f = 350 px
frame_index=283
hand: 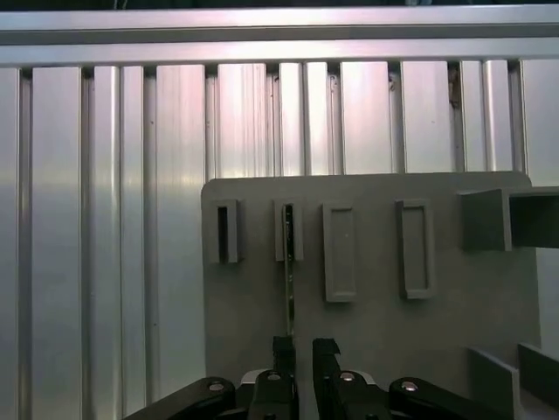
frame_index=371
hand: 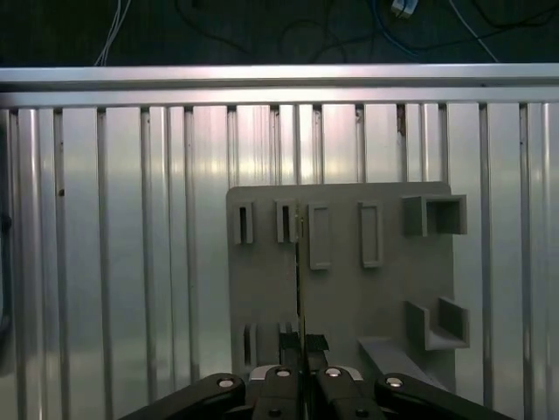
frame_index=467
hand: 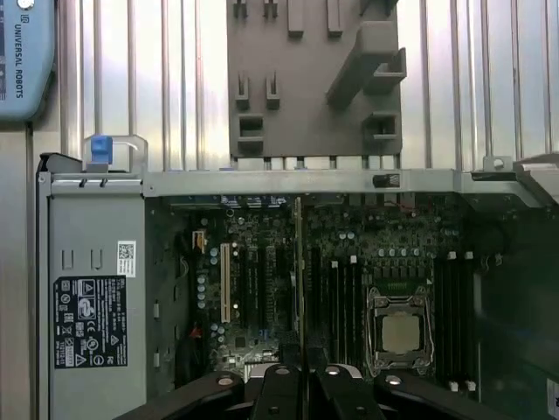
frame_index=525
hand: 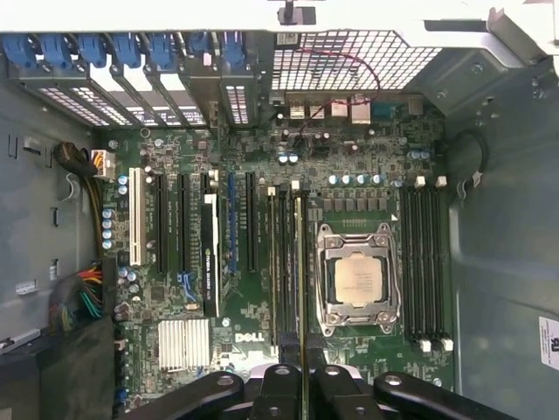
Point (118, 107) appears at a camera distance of 10 inches.
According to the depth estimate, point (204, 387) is 4 inches from the camera.
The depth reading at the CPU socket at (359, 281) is 12 inches.
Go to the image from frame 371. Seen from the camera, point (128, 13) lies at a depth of 45 inches.
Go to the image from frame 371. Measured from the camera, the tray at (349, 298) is 12 inches away.
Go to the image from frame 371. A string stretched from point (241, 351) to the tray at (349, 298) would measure 4 inches.
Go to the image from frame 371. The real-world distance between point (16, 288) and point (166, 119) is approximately 8 inches.
